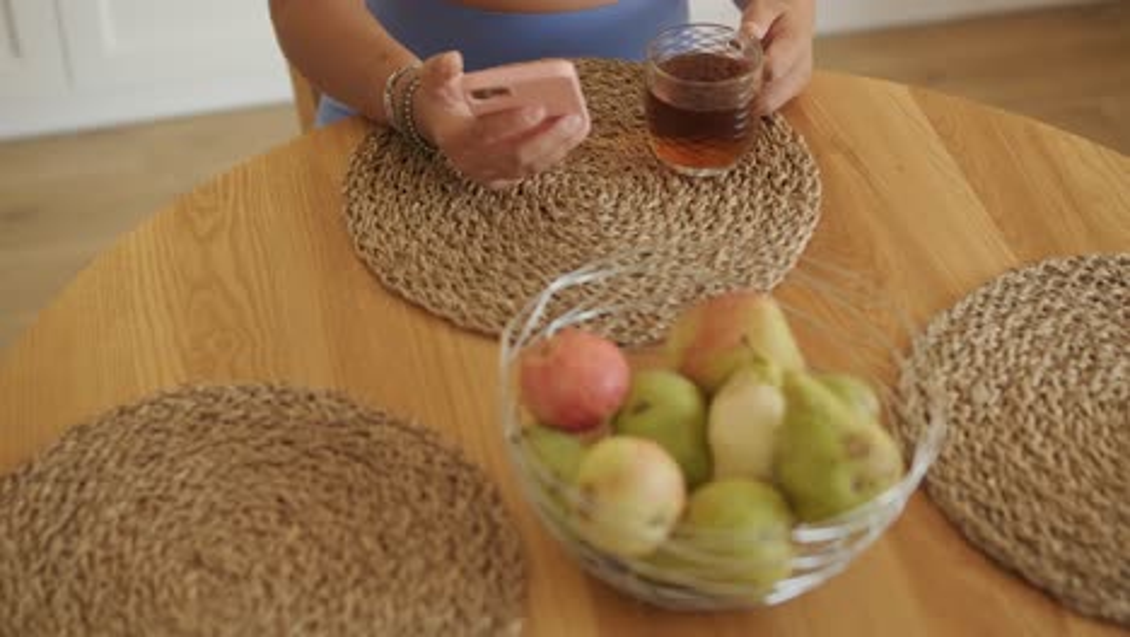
Do you know how wide the bowl of fruit at (713,428) is (meters)? Number only.
0.27

Could you tell me the width of the green pear at (829,452) (meters)? Number only.
0.07

Let me know the length of the glass mug of tea. [meters] Number only.
0.12

how long the seagrass woven mat at (578,215) in real life
[meters] Number only.
0.35

How wide must the gripper open to fit around the glass mug of tea (meters)? Number only.
0.08

Hey, which is nearer the camera, the bowl of fruit at (713,428) or the smartphone?
bowl of fruit

